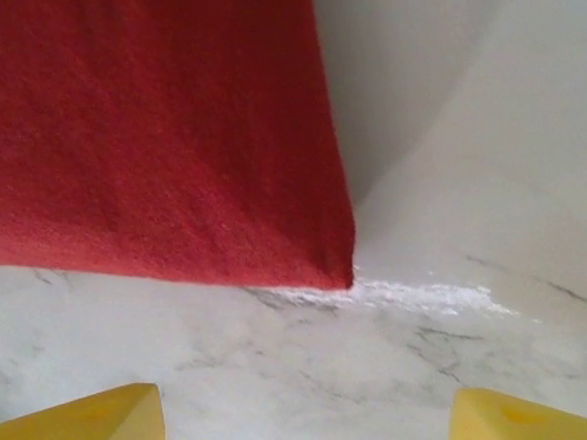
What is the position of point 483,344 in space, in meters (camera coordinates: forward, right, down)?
(0.114, 0.040, 0.026)

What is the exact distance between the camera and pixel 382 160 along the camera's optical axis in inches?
4.25

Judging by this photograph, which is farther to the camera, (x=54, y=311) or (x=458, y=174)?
(x=54, y=311)

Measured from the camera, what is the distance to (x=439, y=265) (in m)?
0.111

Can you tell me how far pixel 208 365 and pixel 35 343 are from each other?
7.4 cm

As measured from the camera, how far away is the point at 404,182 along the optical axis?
10.8cm

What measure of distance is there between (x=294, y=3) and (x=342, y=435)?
0.105m

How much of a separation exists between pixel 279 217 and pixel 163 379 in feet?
0.280

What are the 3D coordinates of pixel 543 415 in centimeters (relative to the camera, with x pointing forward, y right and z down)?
(7.8, 3.6, 2.8)

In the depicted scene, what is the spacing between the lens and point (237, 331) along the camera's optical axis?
14.4 cm

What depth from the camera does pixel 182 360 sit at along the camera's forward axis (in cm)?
15.8

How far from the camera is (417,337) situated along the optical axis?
12.1 cm

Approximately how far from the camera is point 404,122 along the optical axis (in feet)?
0.338

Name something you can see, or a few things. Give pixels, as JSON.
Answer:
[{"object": "folded deep red cloth t-shirt", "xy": [83, 60]}]

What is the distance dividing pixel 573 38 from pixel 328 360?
0.088 m

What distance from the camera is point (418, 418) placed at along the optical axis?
12.9cm

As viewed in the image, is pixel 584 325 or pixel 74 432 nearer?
pixel 74 432

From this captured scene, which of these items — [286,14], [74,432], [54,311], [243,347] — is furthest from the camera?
[54,311]
